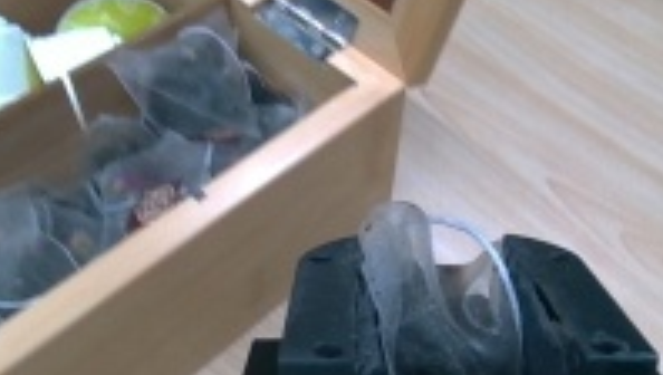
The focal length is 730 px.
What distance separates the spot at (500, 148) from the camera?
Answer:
0.330 m
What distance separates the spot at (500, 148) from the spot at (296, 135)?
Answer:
0.133 m
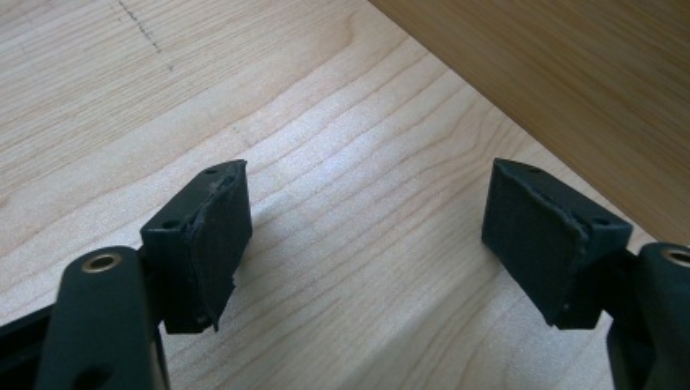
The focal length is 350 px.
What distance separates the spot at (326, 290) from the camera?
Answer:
0.096 m
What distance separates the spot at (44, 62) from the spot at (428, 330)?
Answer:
0.163 m
